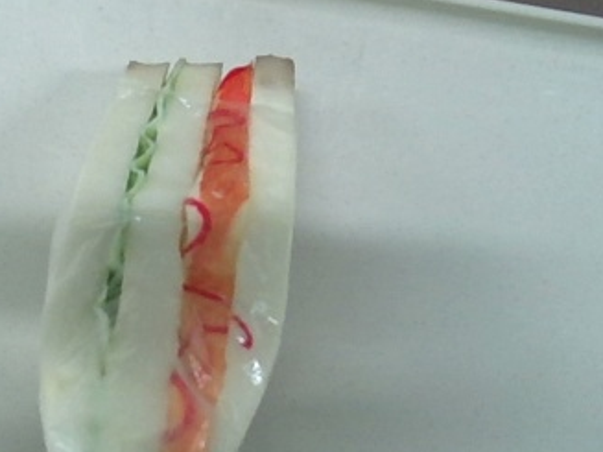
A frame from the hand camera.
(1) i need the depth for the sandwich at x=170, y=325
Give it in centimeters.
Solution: 13.1 cm or so.
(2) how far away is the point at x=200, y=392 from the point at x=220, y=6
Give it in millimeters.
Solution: 133 mm
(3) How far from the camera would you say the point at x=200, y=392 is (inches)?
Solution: The depth is 5.1 in.
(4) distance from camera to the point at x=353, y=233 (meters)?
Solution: That's 0.240 m.
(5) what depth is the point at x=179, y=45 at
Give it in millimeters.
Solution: That's 218 mm.
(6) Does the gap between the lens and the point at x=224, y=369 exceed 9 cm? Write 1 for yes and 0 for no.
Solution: 1
